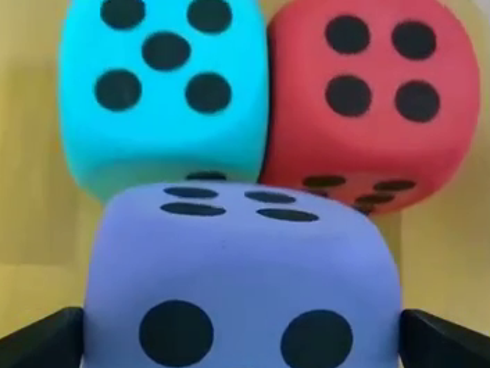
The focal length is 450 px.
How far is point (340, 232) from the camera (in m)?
0.105
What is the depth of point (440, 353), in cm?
9.0
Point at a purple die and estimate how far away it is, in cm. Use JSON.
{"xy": [245, 288], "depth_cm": 9.9}
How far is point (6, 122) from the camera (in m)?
0.243
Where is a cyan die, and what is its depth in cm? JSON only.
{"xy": [161, 54], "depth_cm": 16.3}
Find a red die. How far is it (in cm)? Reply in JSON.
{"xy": [374, 61], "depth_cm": 16.6}
